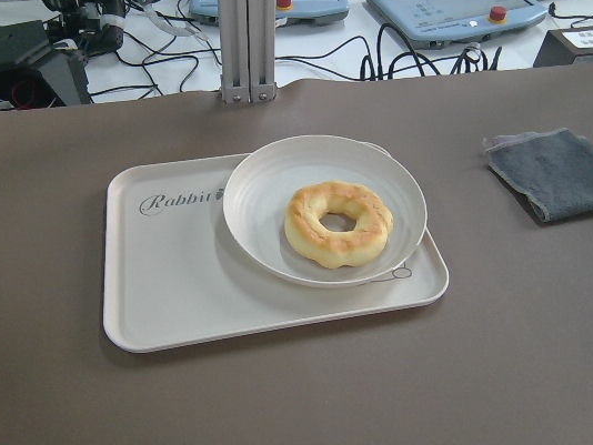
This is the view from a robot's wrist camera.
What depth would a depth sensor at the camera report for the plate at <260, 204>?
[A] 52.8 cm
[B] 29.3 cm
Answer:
A
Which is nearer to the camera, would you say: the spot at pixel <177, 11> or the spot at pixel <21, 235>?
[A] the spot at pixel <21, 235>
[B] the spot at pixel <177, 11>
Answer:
A
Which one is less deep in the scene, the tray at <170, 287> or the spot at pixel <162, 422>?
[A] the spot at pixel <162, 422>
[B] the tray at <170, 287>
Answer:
A
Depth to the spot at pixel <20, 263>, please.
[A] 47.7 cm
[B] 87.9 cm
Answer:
A
